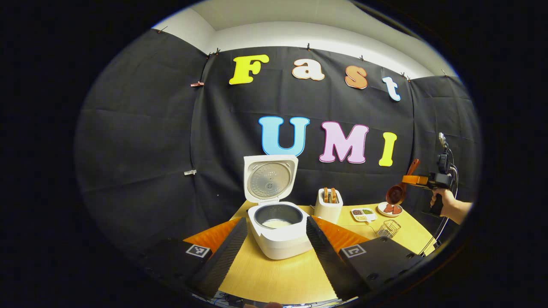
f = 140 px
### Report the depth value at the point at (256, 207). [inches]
around 22.0 inches

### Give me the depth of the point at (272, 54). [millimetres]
around 776 millimetres

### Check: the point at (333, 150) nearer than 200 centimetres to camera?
yes

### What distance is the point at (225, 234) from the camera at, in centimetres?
around 10.1 centimetres

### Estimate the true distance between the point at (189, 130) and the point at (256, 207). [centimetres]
around 74.2 centimetres

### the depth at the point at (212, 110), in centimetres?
around 85.5 centimetres

